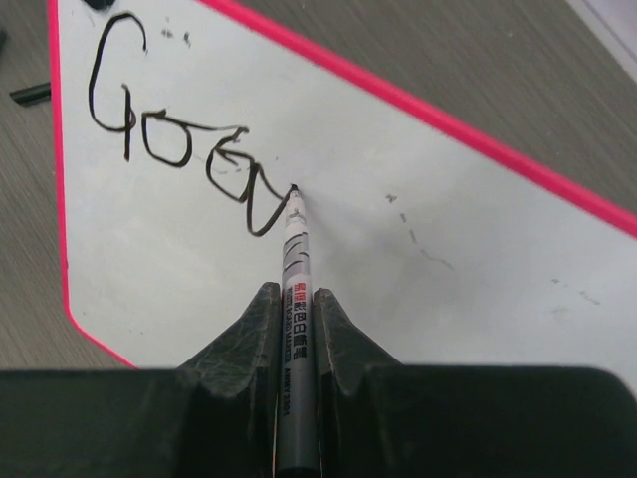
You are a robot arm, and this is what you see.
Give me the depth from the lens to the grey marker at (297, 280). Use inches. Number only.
5.6
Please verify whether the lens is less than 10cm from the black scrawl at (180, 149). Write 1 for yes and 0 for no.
0
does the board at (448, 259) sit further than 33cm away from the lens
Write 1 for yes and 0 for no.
0
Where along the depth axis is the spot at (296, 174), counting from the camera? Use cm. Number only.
19.2
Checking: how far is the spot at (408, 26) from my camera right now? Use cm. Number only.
43.4
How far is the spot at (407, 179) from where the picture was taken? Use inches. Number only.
6.8
